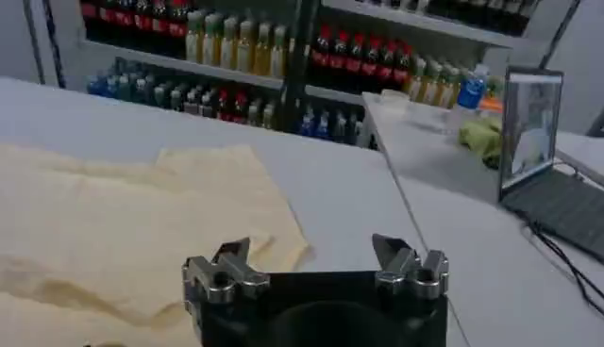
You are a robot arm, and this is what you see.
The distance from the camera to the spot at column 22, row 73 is 1990 millimeters.
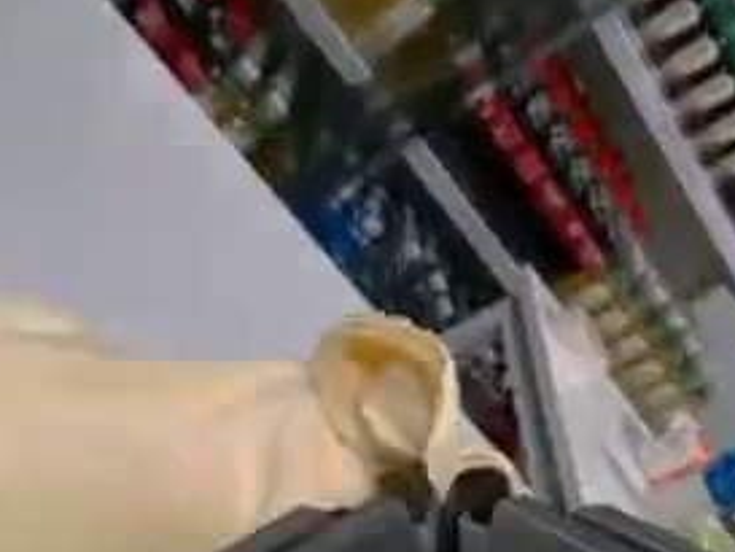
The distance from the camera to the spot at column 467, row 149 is 1478 millimeters.
